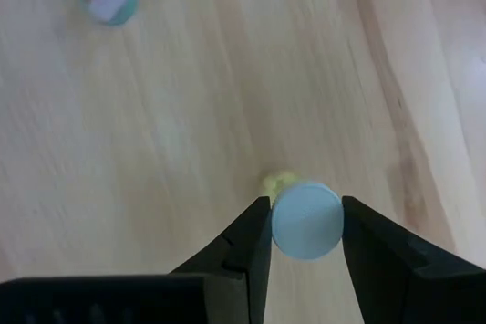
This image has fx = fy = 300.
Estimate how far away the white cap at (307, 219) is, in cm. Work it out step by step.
Physical size ≈ 2.6 cm
Opposite edges: (307, 182), (307, 259)
Size in pixels = 259 - 182 = 77 px
Distance from the camera = focal length × physical size / size in pixels = 300 × 2.6 / 77 = 10.1 cm
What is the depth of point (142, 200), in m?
0.149
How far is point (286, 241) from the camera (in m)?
0.097
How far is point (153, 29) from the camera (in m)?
0.146
